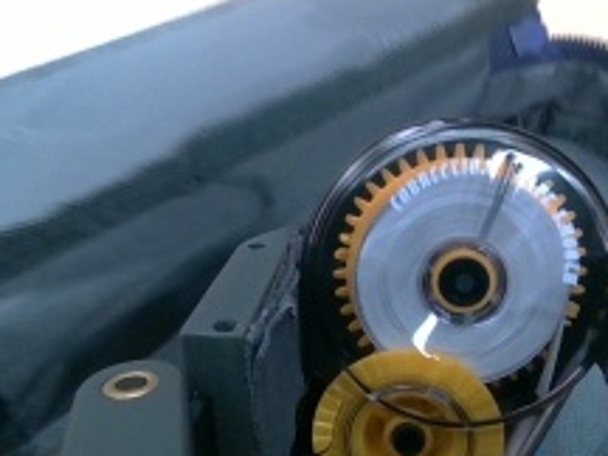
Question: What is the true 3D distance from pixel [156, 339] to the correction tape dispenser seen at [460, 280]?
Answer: Approximately 0.087 meters.

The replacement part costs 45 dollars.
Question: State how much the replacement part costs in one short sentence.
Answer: The replacement part costs 45 dollars.

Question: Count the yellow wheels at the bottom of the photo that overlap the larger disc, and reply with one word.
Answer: One

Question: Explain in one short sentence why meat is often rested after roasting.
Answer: Resting lets the juices redistribute so the meat stays moist when it is cut.

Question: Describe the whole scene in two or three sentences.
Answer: A close-up view shows a clear-cased device with a large toothed orange wheel, a pale disc with white lettering around it, and a smaller yellow wheel below. Dark grey-green gripper parts with holes in them are at the lower left. Behind them is a dark, greyish fabric item, with a bright white area beyond it.

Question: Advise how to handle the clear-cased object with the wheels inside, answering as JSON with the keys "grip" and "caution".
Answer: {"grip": "hold the outer casing gently but firmly", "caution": "avoid squeezing hard, as the clear plastic could crack"}

